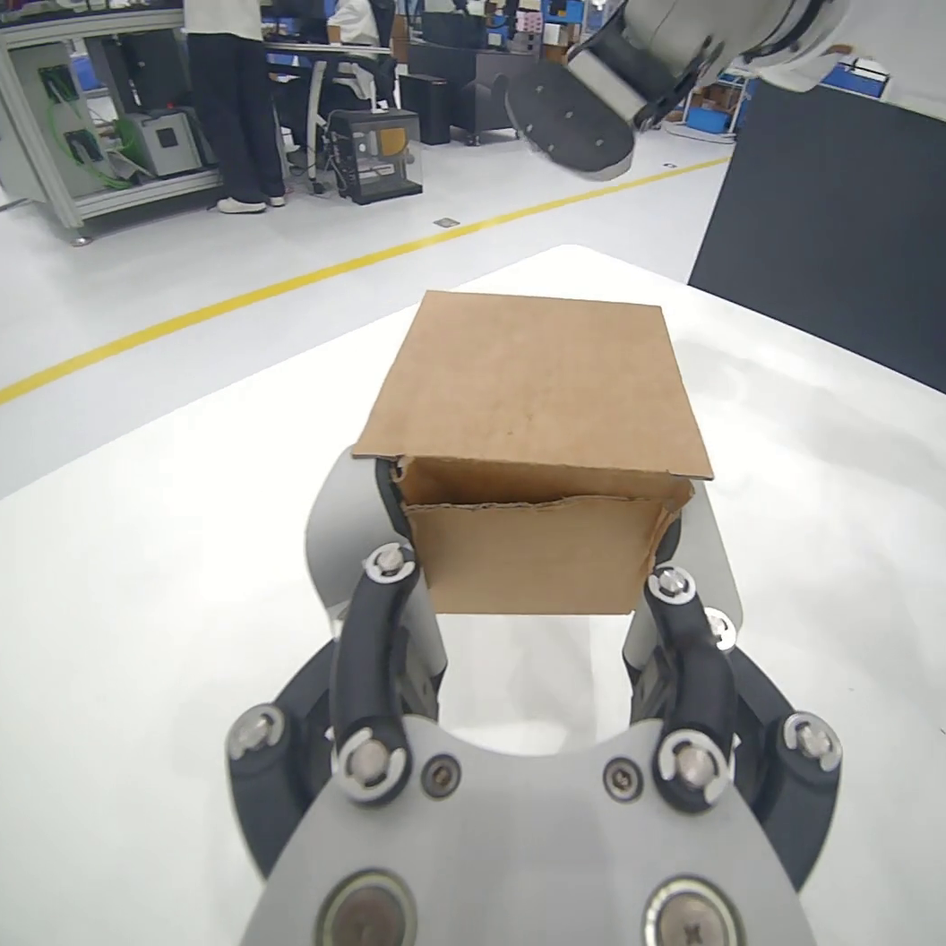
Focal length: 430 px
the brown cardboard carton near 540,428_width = 85 mm
